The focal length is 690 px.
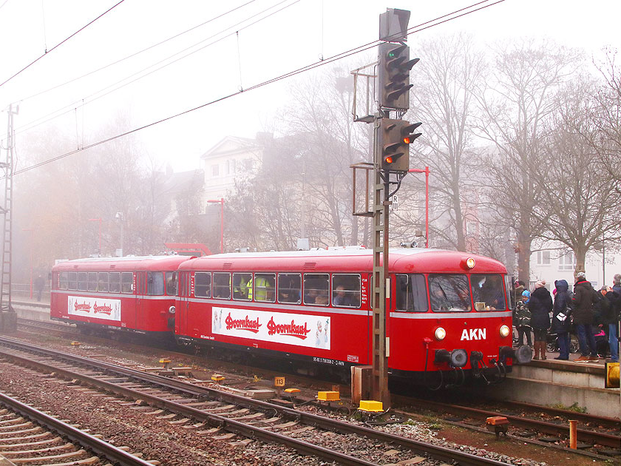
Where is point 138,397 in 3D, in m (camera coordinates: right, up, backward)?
(-3.09, -2.96, -12.31)

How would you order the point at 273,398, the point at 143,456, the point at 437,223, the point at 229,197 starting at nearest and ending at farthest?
the point at 143,456 < the point at 273,398 < the point at 229,197 < the point at 437,223

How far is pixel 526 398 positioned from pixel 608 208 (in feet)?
36.1

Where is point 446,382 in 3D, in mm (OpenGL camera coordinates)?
(2349, -2581, -11971)

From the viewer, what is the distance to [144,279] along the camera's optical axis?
20.8 m

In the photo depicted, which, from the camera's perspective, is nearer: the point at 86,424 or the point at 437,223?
the point at 86,424

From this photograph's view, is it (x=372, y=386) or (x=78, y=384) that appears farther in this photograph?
(x=78, y=384)

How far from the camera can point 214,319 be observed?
16894 millimetres

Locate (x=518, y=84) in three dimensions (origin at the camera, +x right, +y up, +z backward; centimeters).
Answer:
(930, 662, -3094)

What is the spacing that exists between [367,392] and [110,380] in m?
5.98

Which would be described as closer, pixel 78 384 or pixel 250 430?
pixel 250 430

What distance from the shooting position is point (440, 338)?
11.6 m

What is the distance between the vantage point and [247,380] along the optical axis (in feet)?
48.3

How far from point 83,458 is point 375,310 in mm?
5146

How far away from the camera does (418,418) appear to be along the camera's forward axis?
10.9 m

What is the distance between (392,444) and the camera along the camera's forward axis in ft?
29.4

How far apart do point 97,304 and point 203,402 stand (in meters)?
12.9

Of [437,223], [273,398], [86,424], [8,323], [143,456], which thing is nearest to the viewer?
[143,456]

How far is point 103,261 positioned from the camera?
23.6 metres

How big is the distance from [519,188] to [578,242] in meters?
4.09

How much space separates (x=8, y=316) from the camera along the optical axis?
27.2 metres

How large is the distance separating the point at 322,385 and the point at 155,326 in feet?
26.2

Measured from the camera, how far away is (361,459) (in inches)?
314
